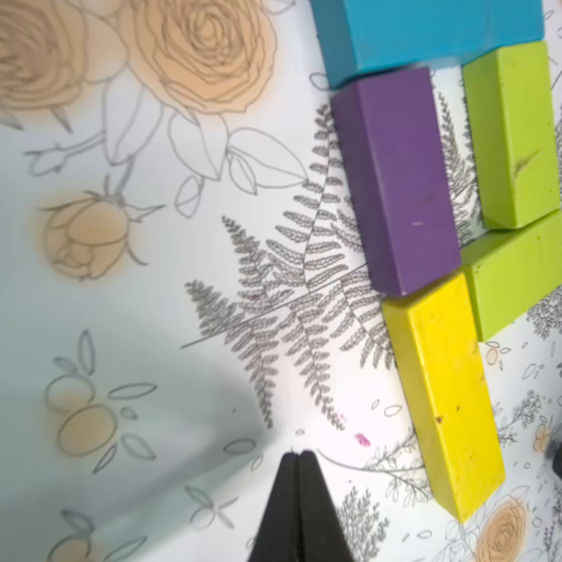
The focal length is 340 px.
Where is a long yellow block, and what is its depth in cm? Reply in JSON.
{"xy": [429, 320], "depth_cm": 11.2}
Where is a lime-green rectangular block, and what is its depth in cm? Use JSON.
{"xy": [509, 77], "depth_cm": 11.7}
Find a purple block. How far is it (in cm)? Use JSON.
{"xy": [386, 116], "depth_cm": 9.6}
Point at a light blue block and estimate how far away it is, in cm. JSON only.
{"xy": [386, 25], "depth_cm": 9.3}
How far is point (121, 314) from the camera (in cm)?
8.3
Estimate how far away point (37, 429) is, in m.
0.078
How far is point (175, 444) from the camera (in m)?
0.092
